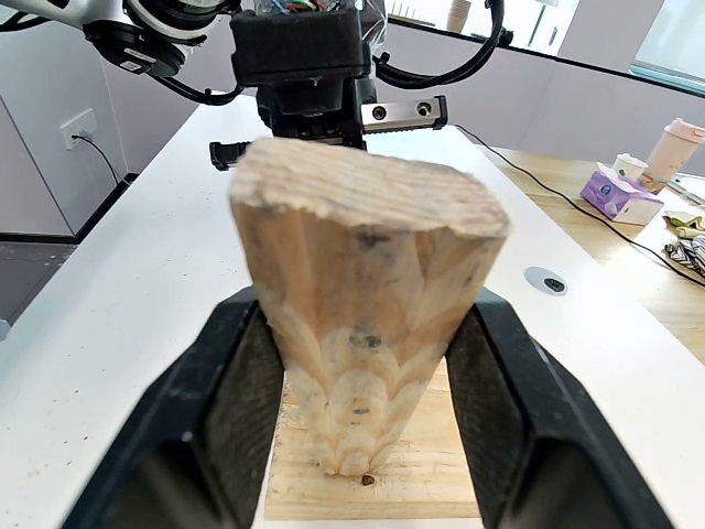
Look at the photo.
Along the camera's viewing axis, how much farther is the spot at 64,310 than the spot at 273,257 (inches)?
roughly 9.1 in
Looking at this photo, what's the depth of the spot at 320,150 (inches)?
roughly 2.6 in
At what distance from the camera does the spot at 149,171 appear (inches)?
roughly 19.7 in
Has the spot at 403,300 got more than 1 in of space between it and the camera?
yes
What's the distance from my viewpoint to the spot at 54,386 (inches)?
roughly 9.5 in
